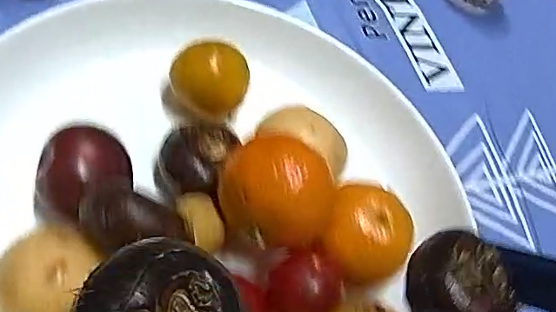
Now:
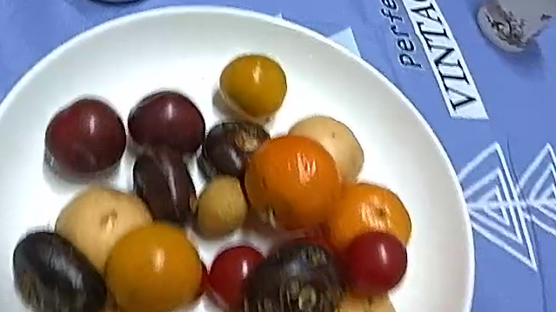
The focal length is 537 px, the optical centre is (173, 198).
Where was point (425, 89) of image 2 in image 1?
[393, 62]
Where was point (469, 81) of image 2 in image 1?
[438, 49]
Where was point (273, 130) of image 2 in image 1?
[239, 129]
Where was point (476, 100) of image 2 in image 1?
[449, 69]
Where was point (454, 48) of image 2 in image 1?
[418, 14]
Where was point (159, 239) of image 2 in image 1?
hidden
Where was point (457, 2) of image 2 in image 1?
out of view
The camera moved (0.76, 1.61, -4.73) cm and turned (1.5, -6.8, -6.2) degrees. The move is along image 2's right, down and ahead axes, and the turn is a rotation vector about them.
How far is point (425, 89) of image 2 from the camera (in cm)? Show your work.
Same point in image 1: (393, 62)
Lens distortion: too large to triangulate
Depth by eye ≈ 34.5 cm
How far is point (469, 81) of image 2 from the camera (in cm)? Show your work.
Same point in image 1: (438, 49)
Lens distortion: too large to triangulate
Depth by eye ≈ 35.5 cm
